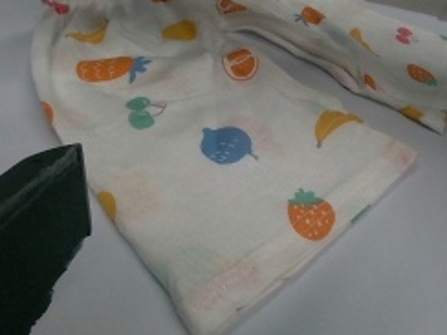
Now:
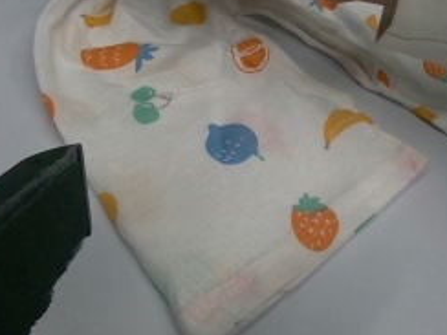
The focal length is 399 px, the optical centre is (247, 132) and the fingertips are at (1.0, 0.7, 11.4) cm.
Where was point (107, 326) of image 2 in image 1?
[108, 319]
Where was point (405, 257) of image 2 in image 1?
[403, 244]
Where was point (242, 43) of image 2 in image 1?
[232, 53]
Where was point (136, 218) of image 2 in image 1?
[135, 215]
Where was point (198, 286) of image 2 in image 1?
[198, 276]
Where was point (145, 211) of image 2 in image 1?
[144, 208]
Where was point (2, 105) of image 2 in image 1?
[1, 116]
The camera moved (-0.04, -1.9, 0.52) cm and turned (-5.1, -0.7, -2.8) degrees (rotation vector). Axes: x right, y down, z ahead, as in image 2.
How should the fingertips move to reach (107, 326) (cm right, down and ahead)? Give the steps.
In image 1: (108, 319)
Lens distortion: small
With the camera's turn undone = (108, 319) rotated by (5.1, 0.7, 2.8) degrees = (111, 270)
Disparity in y = 270 - 326 = -56 px
Pixels from centre = 270 - 132 = 138 px
Depth = (focal length * move down - pixels from centre * move ahead) / disparity = (399 * (-1.9) - 138 * 0.52) / (-56) = (-758.1 - 71.76) / (-56) = -829.86 / (-56) = 14.8 cm
Right of the camera = (x - centre x) * depth / focal length = (107 - 247) * 14.8 / 399 = -5.2 cm
Down from the camera = (y - centre y) * depth / focal length = (326 - 132) * 14.8 / 399 = 7.2 cm
From the fingertips = (right, down, depth) - fingertips = (-5.2, 7.2, 14.8) - (1.0, 0.7, 11.4) = (-6.2, 6.5, 3.4) cm
Would the fingertips close on that exact spot? no
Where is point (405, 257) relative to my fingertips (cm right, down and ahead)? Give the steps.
In image 1: (403, 244)
Lens distortion: small
With the camera's turn undone = (403, 244) rotated by (5.1, 0.7, 2.8) degrees = (401, 214)
Disparity in y = 214 - 257 = -43 px
Pixels from centre = 214 - 132 = 82 px
Depth = (focal length * move down - pixels from centre * move ahead) / disparity = (399 * (-1.9) - 82 * 0.52) / (-43) = (-758.1 - 42.64) / (-43) = -800.74 / (-43) = 18.6 cm
Right of the camera = (x - centre x) * depth / focal length = (405 - 247) * 18.6 / 399 = 7.4 cm
Down from the camera = (y - centre y) * depth / focal length = (257 - 132) * 18.6 / 399 = 5.8 cm
From the fingertips = (right, down, depth) - fingertips = (7.4, 5.8, 18.6) - (1.0, 0.7, 11.4) = (6.4, 5.1, 7.2) cm
Would the fingertips close on that exact spot? no
